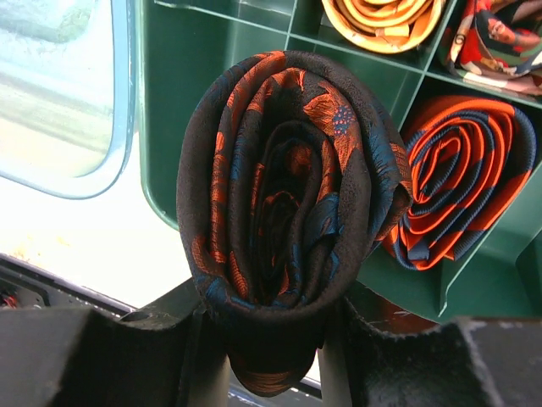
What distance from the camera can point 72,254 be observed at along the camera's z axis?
405 millimetres

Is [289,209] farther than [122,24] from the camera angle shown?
No

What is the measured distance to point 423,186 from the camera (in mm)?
183

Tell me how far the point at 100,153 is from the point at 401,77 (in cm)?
26.2

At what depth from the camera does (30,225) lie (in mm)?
400

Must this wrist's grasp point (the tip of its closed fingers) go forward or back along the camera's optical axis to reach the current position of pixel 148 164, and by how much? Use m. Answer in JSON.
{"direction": "forward", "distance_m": 0.036}

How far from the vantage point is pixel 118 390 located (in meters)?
0.037

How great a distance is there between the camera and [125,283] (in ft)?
1.325

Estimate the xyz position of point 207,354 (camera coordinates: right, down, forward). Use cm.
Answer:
(-1.4, 2.9, 6.5)

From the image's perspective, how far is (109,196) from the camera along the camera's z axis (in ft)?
1.084

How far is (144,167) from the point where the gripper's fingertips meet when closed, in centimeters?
9.1

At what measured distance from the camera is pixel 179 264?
0.354 meters

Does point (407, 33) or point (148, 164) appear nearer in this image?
point (407, 33)

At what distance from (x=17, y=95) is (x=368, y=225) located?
353 millimetres

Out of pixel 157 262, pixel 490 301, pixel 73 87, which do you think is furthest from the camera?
pixel 157 262

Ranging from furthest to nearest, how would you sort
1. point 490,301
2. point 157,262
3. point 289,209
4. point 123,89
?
point 157,262
point 490,301
point 123,89
point 289,209

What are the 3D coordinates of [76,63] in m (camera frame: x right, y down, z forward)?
(-0.159, -0.115, 0.261)

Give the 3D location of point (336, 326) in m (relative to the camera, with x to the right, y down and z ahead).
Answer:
(0.012, 0.024, 0.067)

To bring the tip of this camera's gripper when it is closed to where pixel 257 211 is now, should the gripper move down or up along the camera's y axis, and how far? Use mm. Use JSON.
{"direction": "up", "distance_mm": 17}

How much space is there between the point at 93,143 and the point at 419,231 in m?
0.282

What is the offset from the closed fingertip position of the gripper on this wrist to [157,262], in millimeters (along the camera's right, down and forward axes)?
(-129, 41, 213)

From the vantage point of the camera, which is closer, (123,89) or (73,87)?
(123,89)

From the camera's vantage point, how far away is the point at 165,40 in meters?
0.160

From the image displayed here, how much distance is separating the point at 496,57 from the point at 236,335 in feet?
0.432

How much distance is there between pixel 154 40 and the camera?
15.4 centimetres

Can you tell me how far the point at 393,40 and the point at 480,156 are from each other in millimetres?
67

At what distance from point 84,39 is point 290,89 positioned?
0.780ft
